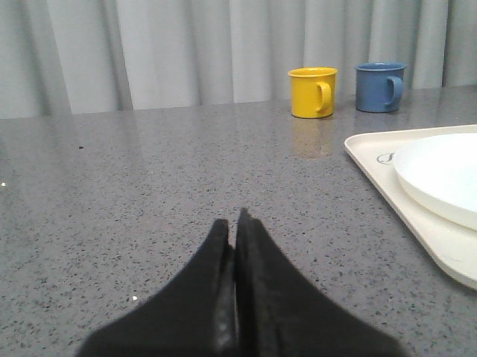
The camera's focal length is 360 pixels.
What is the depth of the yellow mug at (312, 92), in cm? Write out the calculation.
Physical size ≈ 6.4 cm
Opposite edges: (291, 92), (334, 92)
Size in pixels = 334 − 291 = 43 px
Depth = focal length × physical size / size in pixels = 360 × 6.4 / 43 = 53.6 cm
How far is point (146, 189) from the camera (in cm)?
37.5
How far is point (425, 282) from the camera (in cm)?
22.2
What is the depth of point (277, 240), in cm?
27.2
